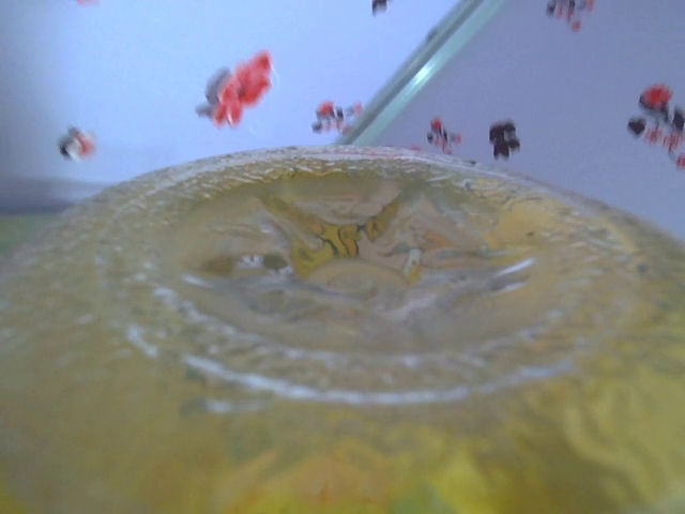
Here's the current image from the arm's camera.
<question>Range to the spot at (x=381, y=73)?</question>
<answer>Approximately 26.9 in.</answer>
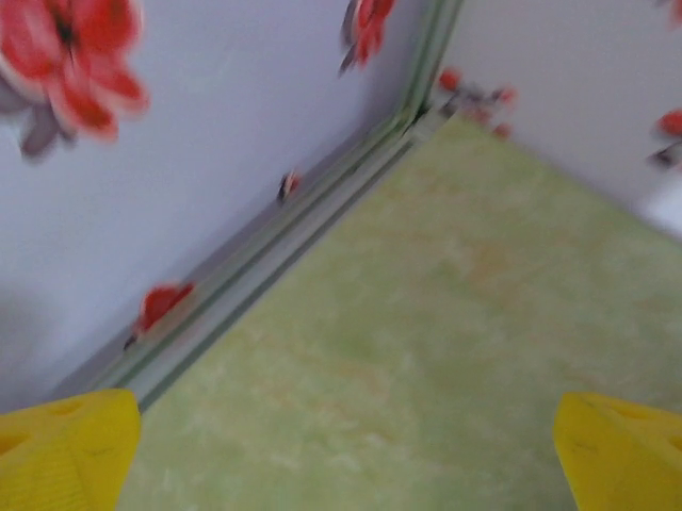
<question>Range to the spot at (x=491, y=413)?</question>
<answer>Approximately 13.4 in.</answer>
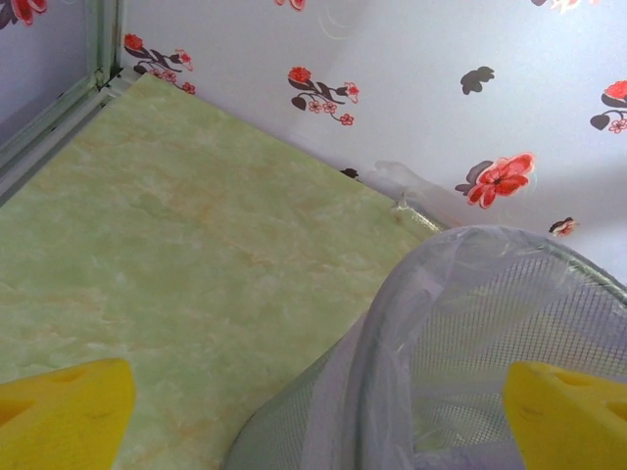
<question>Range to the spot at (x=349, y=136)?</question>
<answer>Approximately 23.4 in.</answer>
